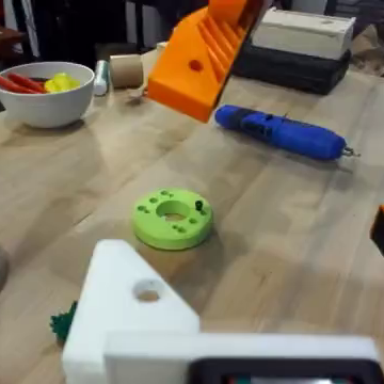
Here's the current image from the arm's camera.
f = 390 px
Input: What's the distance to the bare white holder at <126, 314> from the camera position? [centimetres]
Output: 13.2 centimetres
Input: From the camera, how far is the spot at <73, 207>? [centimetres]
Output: 45.8 centimetres
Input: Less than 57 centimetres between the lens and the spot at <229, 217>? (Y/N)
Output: Y
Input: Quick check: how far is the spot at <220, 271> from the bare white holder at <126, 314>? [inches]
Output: 10.1 inches
